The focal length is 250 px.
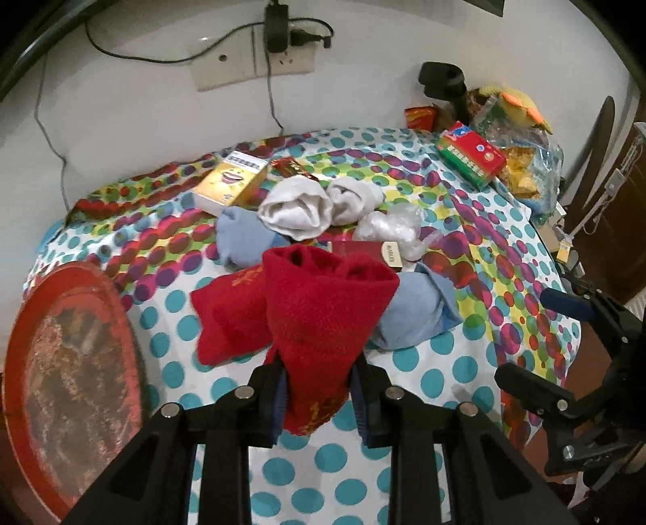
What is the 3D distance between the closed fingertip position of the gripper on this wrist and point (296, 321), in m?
0.048

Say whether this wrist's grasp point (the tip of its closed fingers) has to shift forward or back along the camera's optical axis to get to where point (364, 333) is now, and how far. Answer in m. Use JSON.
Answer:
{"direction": "back", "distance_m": 0.038}

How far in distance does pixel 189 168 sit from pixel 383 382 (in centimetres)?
37.5

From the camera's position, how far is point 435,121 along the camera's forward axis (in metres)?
0.380

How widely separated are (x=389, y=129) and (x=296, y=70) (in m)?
0.208

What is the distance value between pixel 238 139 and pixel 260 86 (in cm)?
9.4

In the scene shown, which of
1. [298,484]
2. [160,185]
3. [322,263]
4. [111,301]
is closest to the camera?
[322,263]

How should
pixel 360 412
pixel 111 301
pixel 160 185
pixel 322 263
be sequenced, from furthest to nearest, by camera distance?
pixel 160 185
pixel 111 301
pixel 322 263
pixel 360 412

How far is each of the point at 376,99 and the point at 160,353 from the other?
1.560 feet

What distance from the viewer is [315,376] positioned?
0.315 feet

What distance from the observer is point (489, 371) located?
164mm

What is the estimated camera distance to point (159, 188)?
0.296m

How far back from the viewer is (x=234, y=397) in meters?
0.076

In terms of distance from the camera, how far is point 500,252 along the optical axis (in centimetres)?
25.1

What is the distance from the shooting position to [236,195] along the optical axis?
0.242 meters

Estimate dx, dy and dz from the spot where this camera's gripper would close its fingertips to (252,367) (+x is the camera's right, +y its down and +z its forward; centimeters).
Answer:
(-5.2, 3.6, 5.3)

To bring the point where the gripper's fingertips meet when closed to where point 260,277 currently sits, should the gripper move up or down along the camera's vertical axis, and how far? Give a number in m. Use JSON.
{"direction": "up", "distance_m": 0.036}

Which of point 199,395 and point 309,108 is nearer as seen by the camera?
point 199,395

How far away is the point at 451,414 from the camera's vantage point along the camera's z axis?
7.0cm

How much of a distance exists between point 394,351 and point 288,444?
0.112 meters

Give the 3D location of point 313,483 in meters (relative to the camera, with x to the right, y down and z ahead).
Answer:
(-0.004, 0.150, 0.137)

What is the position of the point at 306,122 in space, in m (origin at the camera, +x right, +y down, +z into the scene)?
(-0.021, -0.254, 0.349)

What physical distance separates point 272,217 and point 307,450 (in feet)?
0.635

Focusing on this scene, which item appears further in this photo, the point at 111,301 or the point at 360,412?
the point at 111,301

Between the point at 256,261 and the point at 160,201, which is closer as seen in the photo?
the point at 256,261

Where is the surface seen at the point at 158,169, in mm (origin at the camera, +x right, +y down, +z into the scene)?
(-256, -175, 307)

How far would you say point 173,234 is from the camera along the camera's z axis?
0.251 metres
